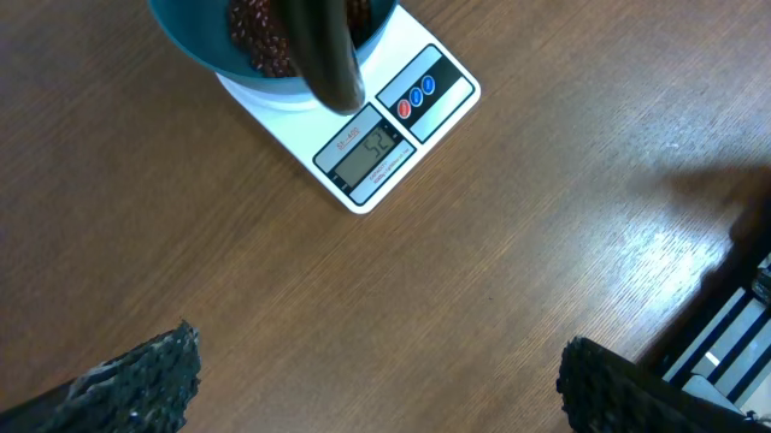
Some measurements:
In this image, how far are the gripper's fingertips from the scale near (359, 149), in inches? Round it. Format: JSON Answer: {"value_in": 9}
left or right for the blue button near (427, 83)
Format: JSON Answer: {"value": "right"}
How far must I push the gripper forward so the fingertips line up with the blue button near (427, 83), in inches? Round it. Format: JSON Answer: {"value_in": 11}
